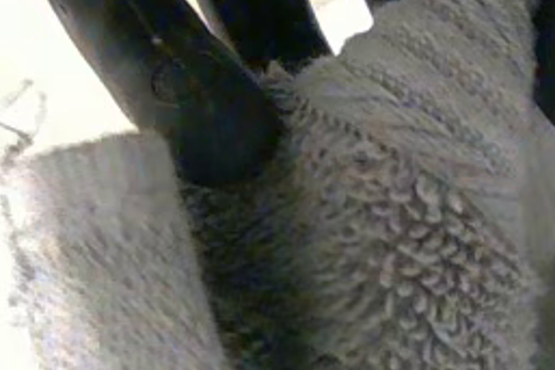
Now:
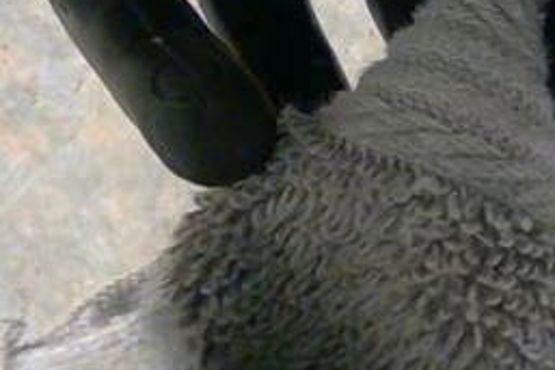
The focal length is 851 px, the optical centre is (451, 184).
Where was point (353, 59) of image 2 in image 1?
hidden
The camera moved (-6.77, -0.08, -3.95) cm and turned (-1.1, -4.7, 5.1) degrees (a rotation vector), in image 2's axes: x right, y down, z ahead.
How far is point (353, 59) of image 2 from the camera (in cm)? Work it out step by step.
Match in image 1: hidden, so can't triangulate
Depth by eye ≈ 71.2 cm
